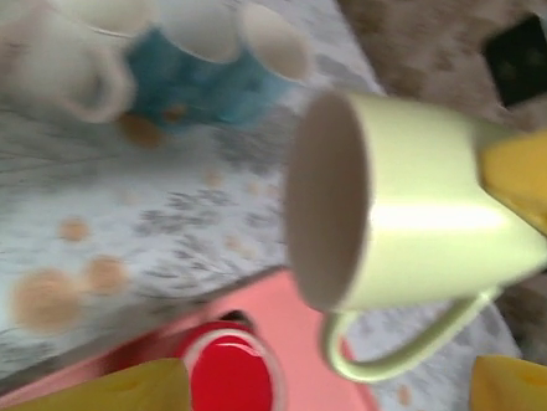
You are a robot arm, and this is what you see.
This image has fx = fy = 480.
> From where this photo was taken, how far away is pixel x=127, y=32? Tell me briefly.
Relative to the camera, pixel x=127, y=32 sits at a depth of 32.0 centimeters.
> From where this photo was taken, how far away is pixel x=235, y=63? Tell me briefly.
Relative to the camera, pixel x=235, y=63 sits at a depth of 38.9 centimeters.
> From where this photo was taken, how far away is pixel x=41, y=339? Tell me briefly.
Relative to the camera, pixel x=41, y=339 sits at a depth of 30.8 centimeters.
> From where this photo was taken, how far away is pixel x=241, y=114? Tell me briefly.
Relative to the camera, pixel x=241, y=114 sits at a depth of 45.0 centimeters.
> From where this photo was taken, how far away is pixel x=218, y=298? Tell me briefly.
Relative to the camera, pixel x=218, y=298 sits at a depth of 40.3 centimeters.
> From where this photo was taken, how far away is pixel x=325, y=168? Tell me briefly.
Relative to the camera, pixel x=325, y=168 sits at a depth of 18.7 centimeters.
